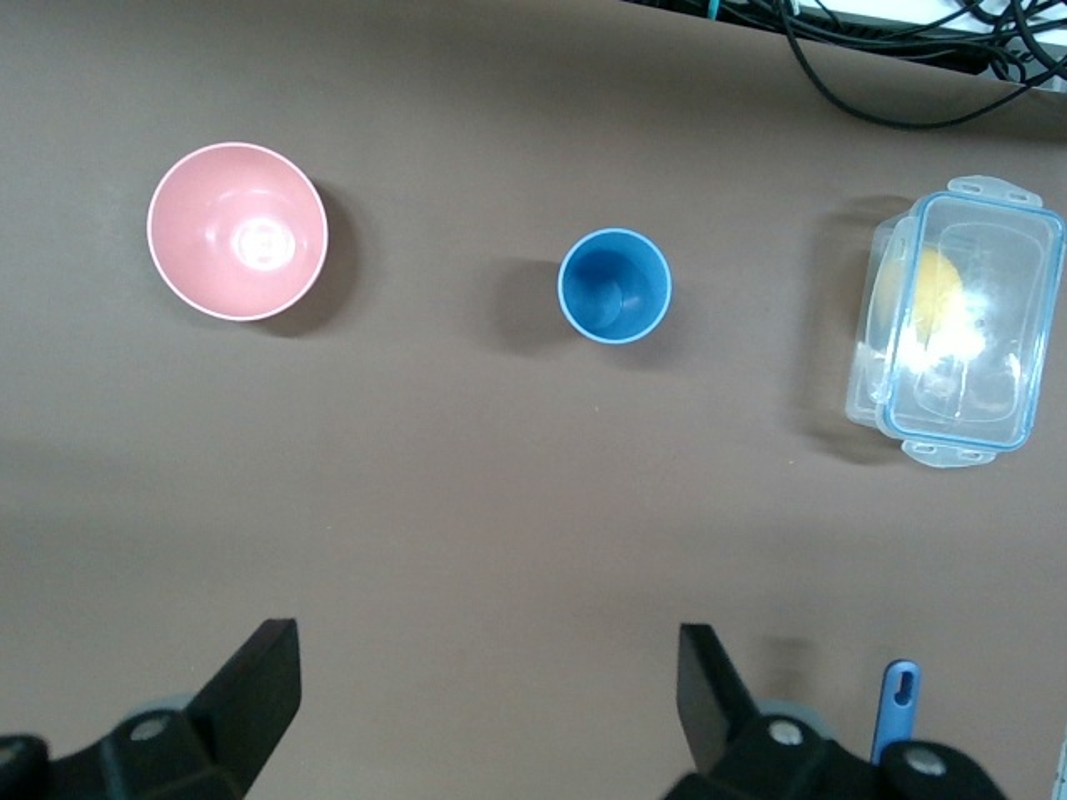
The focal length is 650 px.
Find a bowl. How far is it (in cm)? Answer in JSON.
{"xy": [239, 234], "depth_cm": 53.8}
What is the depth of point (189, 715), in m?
0.113
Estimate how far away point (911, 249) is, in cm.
51.7
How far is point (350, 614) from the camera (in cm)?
57.3
